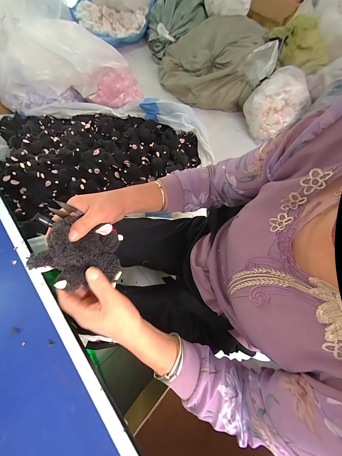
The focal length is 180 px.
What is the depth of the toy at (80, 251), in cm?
28.4
